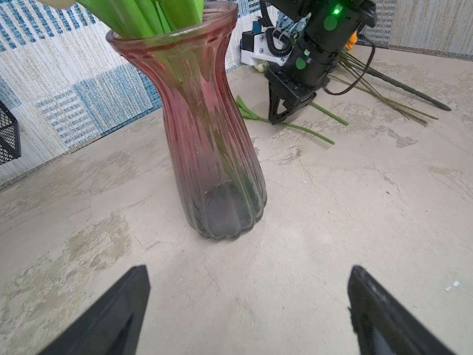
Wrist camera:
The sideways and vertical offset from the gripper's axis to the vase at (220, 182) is 2 cm left and 5 cm down.
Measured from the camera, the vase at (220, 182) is 23 cm away.
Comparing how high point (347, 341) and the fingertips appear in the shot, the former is lower.
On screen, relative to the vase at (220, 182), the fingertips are lower.
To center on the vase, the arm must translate left.
